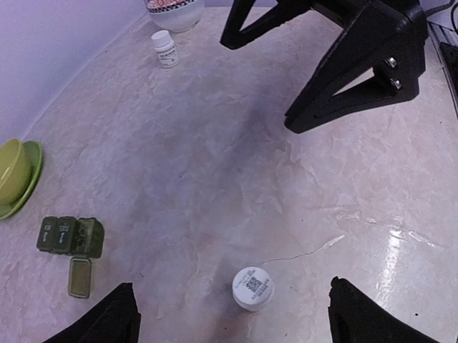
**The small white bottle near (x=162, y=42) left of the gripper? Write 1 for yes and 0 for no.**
1

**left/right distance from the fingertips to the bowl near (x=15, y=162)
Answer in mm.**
left: 296

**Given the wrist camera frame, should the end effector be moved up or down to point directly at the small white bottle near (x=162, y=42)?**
up

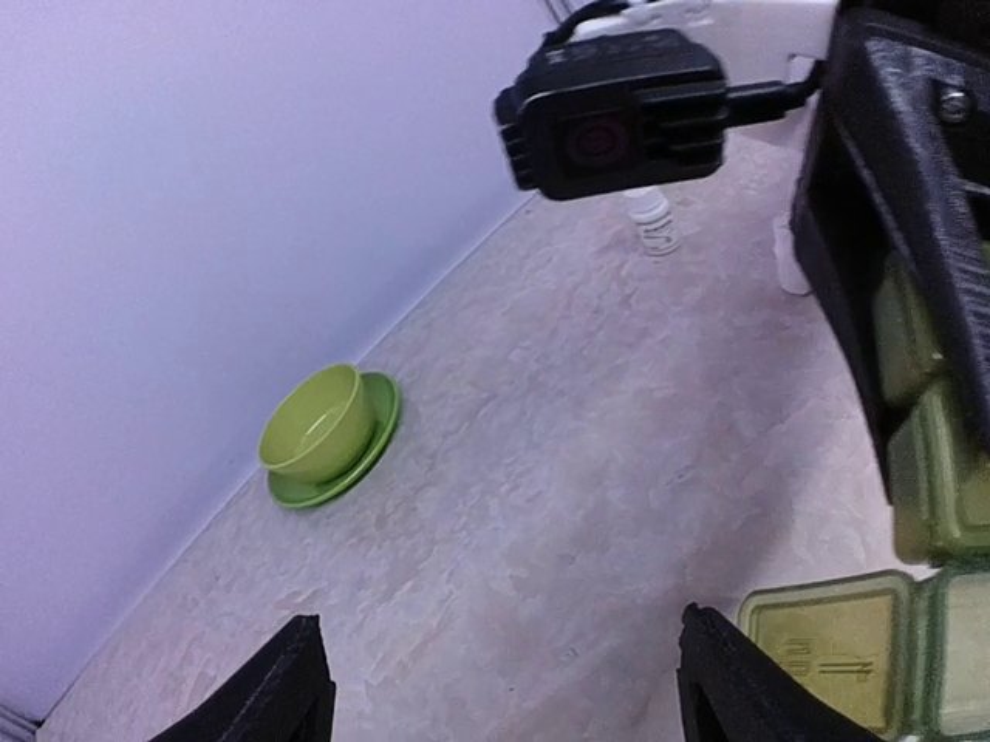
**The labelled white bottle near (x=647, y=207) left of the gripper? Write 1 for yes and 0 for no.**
0

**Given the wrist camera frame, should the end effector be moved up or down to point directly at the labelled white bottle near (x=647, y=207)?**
up

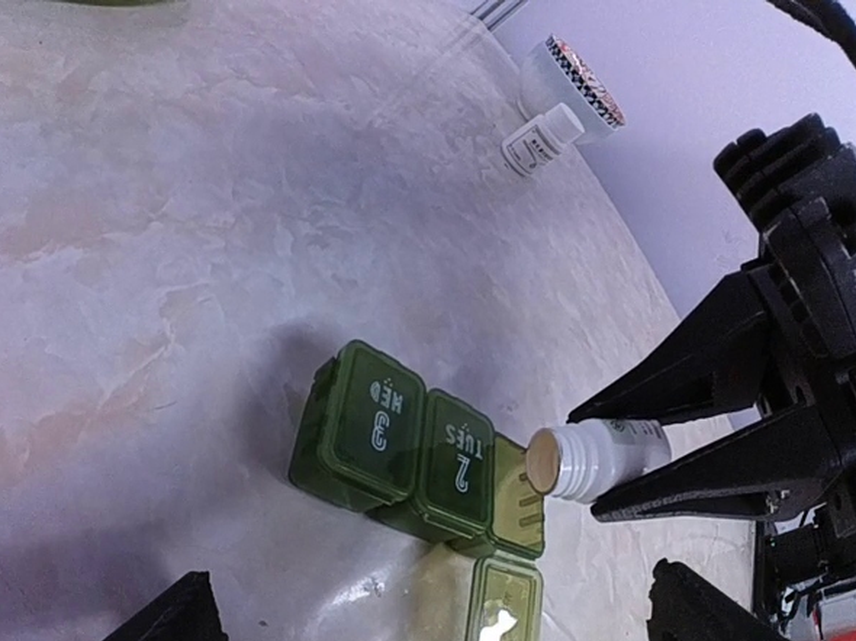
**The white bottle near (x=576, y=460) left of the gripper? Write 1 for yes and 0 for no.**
0

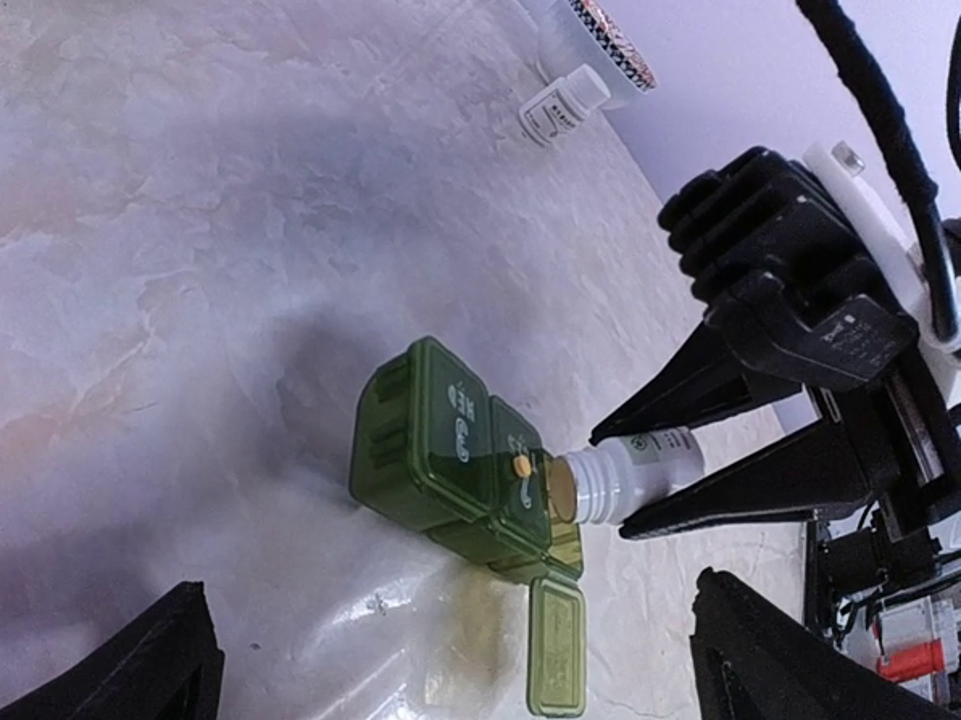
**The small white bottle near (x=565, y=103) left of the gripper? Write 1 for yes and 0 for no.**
0

